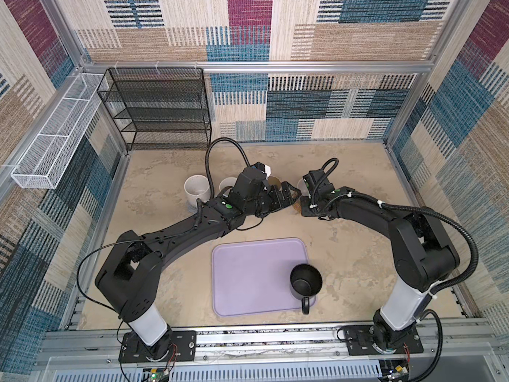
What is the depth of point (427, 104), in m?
1.007
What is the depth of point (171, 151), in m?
1.211
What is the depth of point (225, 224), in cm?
60.8
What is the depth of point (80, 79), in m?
0.910
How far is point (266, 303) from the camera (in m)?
0.801
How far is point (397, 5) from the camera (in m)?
0.829
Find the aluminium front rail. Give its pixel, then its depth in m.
(298, 347), 0.749 m
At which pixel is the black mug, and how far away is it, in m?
(306, 280), 0.838 m
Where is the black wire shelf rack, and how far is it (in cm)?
(151, 108), 111.5 cm
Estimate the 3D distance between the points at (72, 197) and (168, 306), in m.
0.467
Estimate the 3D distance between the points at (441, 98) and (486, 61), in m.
0.185
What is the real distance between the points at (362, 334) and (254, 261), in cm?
35.7
